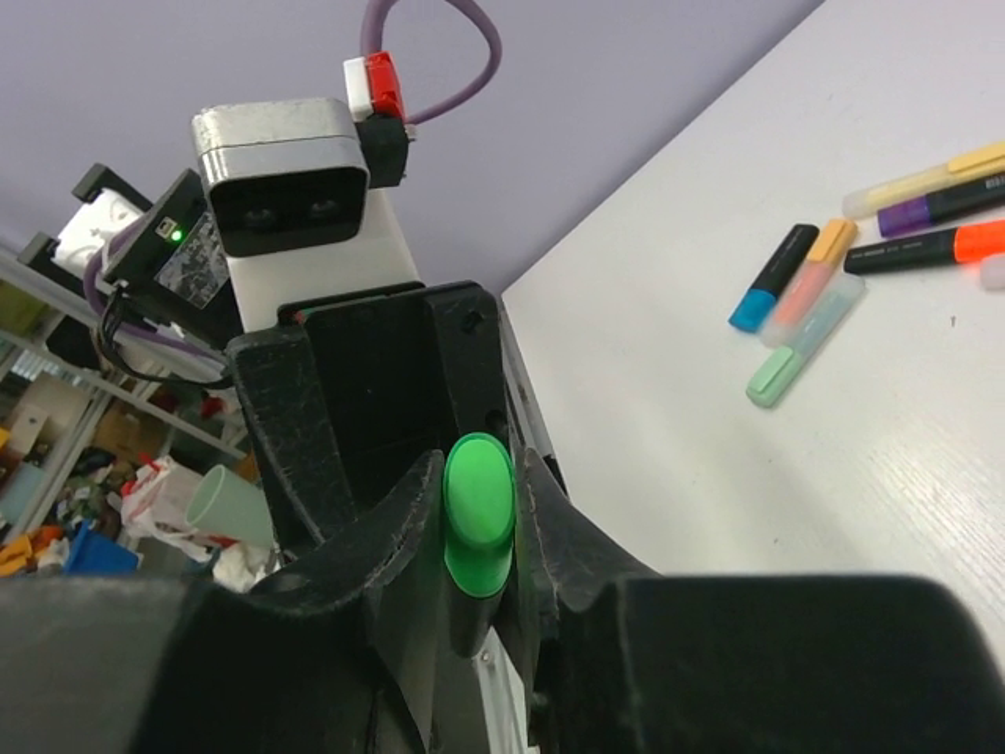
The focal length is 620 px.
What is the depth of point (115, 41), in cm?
58.1
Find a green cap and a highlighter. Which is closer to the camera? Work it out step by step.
Green cap: pixel (479, 487), depth ≈ 13.1 cm
Highlighter: pixel (828, 250), depth ≈ 47.4 cm
Comparison: 13.1 < 47.4
Closer to the camera: green cap
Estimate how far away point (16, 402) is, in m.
1.97
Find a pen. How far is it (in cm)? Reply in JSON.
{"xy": [964, 244], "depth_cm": 39.8}
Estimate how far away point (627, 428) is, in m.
0.54
